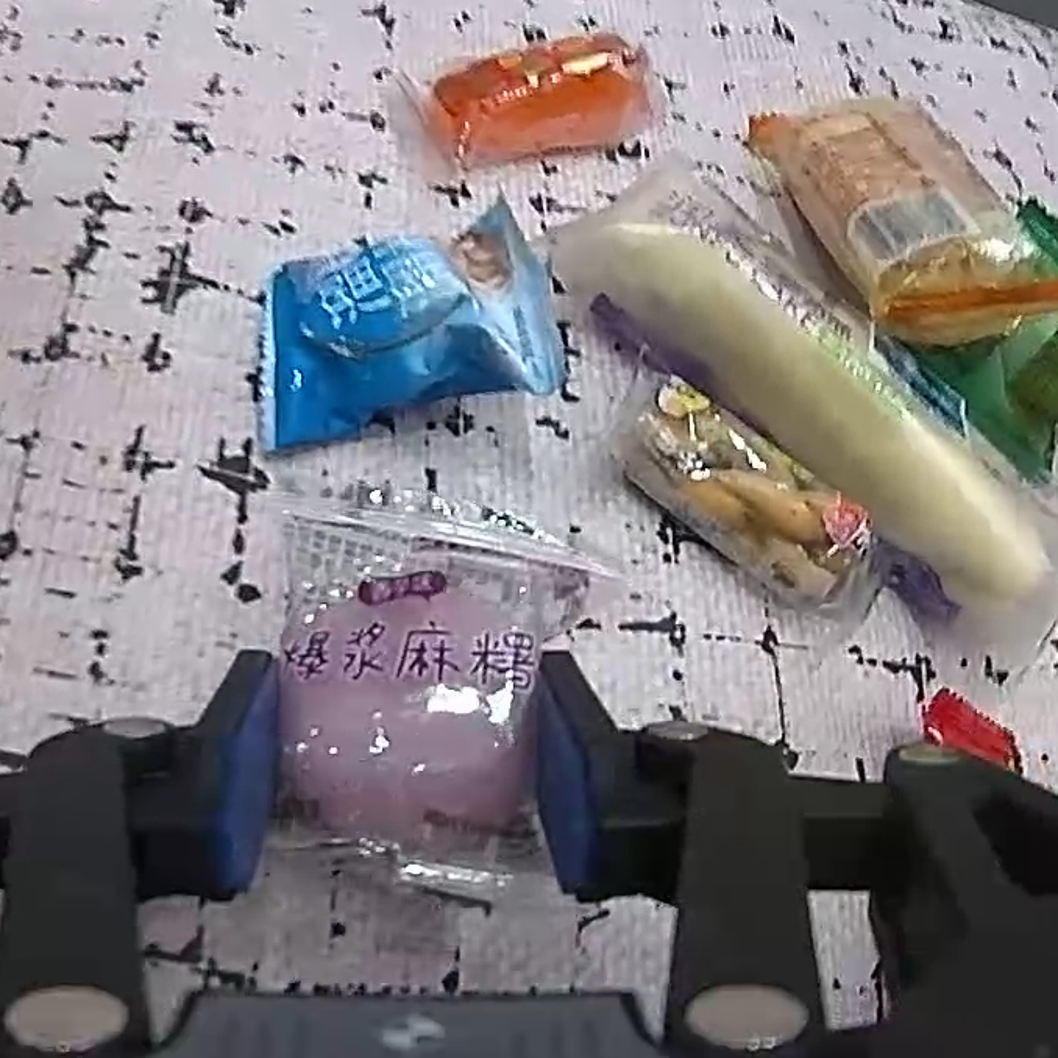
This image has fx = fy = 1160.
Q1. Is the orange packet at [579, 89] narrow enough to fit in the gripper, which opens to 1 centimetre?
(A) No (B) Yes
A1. (A)

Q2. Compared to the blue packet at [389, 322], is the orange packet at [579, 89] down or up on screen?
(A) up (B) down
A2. (A)

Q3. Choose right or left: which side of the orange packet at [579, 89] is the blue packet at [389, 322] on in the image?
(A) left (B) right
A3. (A)

